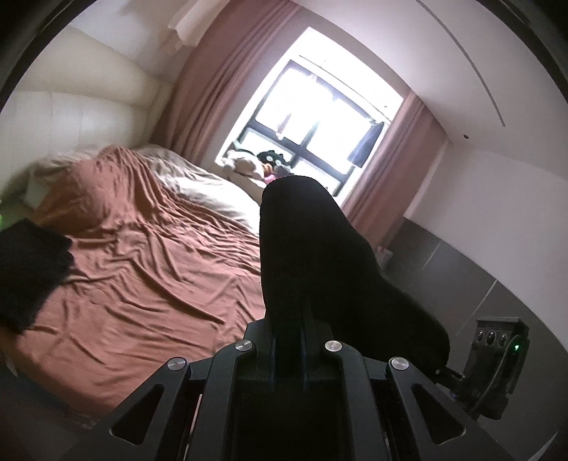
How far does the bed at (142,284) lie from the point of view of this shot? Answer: 1.7 feet
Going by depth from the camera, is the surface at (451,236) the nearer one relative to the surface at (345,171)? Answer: Yes
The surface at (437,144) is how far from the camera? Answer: 5.9 feet
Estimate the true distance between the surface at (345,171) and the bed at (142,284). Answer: 9.3 feet
